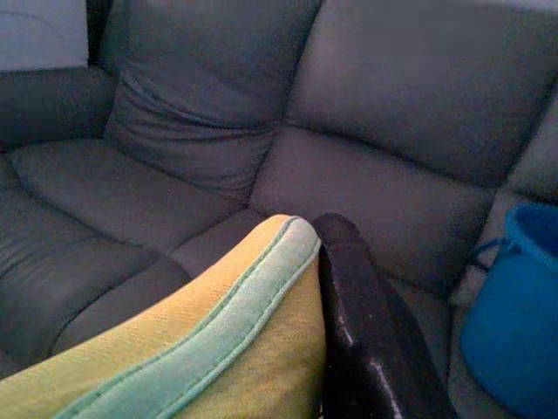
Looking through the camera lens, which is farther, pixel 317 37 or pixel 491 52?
pixel 317 37

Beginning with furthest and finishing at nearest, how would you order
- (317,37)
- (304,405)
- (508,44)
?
(317,37) > (508,44) > (304,405)

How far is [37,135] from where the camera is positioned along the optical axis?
877 mm

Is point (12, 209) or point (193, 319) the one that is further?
point (12, 209)

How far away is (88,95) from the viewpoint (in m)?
0.969

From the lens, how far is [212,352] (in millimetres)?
57

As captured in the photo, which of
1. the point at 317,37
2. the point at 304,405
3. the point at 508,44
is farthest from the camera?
the point at 317,37

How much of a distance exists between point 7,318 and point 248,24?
730 millimetres

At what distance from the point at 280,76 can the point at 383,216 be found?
41.2cm

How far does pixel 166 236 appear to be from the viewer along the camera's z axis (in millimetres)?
705

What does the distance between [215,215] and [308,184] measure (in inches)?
8.93

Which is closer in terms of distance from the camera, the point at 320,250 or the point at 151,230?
the point at 320,250

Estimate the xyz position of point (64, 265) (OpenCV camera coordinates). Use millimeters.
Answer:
(-350, 95, 574)

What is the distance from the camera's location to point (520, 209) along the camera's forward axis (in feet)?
1.820

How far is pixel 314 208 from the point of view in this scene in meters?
0.803

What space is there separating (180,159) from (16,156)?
374mm

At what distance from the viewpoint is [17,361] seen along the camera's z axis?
0.541m

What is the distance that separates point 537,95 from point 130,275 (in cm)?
80.8

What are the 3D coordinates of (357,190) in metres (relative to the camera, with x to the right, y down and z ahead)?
(0.176, -0.037, 0.780)

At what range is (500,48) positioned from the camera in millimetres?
661

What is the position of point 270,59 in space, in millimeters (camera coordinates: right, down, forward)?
(-18, -347, 824)

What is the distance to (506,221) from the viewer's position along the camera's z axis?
0.526 metres

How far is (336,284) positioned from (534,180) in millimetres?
789
